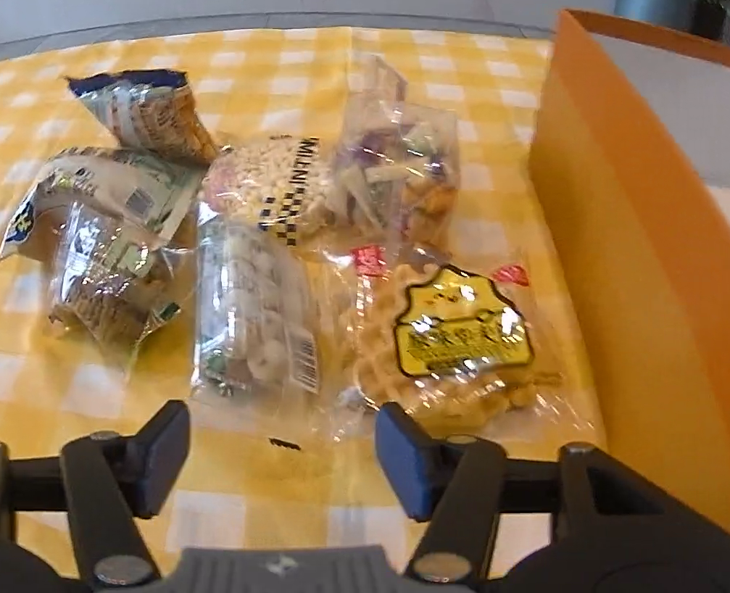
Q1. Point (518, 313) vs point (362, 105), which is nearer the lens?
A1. Point (518, 313) is closest.

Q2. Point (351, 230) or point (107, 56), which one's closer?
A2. I'd say point (351, 230).

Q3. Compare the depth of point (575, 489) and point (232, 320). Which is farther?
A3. Farther: point (232, 320)

